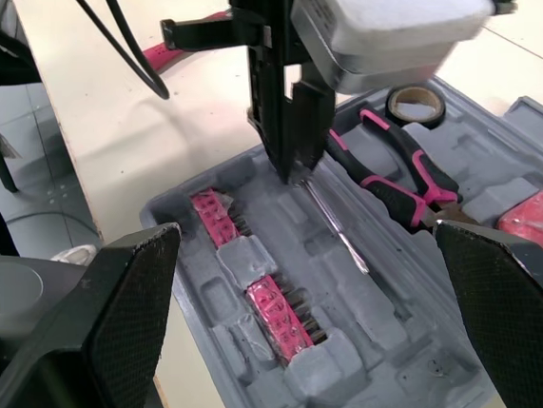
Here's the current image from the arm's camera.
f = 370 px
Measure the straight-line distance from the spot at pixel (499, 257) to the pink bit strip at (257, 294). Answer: ~15.0 cm
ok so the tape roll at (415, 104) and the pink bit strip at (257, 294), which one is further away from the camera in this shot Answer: The tape roll
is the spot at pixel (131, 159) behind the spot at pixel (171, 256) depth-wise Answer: Yep
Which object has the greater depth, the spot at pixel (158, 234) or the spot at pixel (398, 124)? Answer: The spot at pixel (398, 124)
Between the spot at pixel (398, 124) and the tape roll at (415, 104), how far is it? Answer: ~2.5 cm
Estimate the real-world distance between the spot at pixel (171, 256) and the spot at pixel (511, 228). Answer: ~20.2 cm
